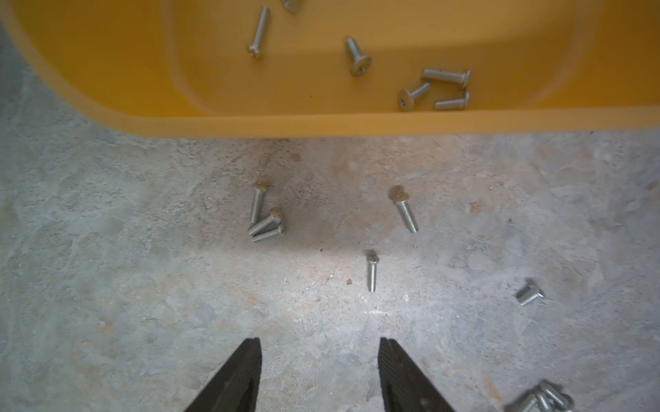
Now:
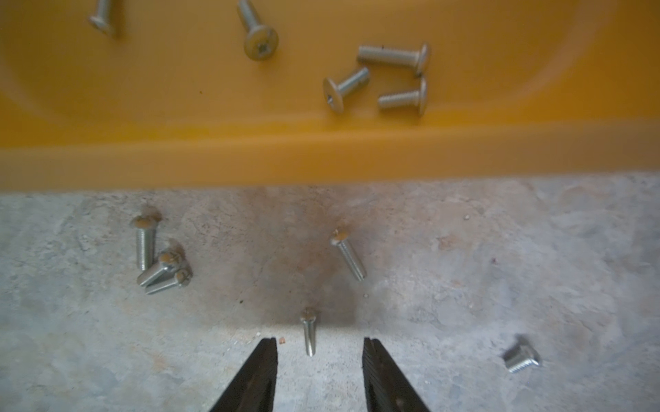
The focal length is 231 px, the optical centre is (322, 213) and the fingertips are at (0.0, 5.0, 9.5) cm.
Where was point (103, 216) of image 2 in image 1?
[225, 183]
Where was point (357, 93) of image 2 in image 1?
[421, 99]
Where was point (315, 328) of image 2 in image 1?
[375, 272]
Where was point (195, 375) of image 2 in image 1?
[278, 310]
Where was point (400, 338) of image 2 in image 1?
[439, 280]
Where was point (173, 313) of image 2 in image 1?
[268, 259]
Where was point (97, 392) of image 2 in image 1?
[197, 324]
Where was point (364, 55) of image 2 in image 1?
[427, 75]
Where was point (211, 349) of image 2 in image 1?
[294, 288]
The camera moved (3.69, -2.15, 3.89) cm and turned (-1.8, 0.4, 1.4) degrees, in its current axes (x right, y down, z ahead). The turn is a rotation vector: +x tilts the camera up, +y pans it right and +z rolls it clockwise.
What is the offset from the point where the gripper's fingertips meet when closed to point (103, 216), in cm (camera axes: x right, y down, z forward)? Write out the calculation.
Same point in image 1: (225, 183)
Lens distortion: small
With the camera's turn undone = (225, 183) rotated by (1.8, -0.4, -1.4) degrees = (222, 178)
Parallax in x = 222 - 103 = 119 px
Pixels from centre = 222 - 322 = -100 px
Depth = (focal length * move right - pixels from centre * move ahead) / parallax = (231 * 3.69 - (-100) * 3.89) / 119 = (852.39 - (-389)) / 119 = 1241.39 / 119 = 10.4 cm
Right of the camera = (x - centre x) * depth / focal length = (103 - 322) * 10.4 / 231 = -9.9 cm
Down from the camera = (y - centre y) * depth / focal length = (216 - 213) * 10.4 / 231 = 0.1 cm
From the fingertips = (right, down, depth) - fingertips = (-9.9, 0.1, 10.4) - (0.0, 5.0, 9.5) = (-9.9, -4.9, 0.9) cm
Between the fingers? no
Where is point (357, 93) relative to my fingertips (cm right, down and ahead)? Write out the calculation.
Same point in image 1: (421, 99)
Lens distortion: small
With the camera's turn undone = (421, 99) rotated by (1.8, -0.4, -1.4) degrees = (418, 88)
Parallax in x = 418 - 357 = 61 px
Pixels from centre = 418 - 322 = 96 px
Depth = (focal length * move right - pixels from centre * move ahead) / parallax = (231 * 3.69 - 96 * 3.89) / 61 = (852.39 - 373.44) / 61 = 478.95 / 61 = 7.9 cm
Right of the camera: about 1.2 cm
Down from the camera: about -3.8 cm
From the fingertips = (right, down, depth) - fingertips = (1.2, -3.8, 7.9) - (0.0, 5.0, 9.5) = (1.2, -8.8, -1.6) cm
Between the fingers? no
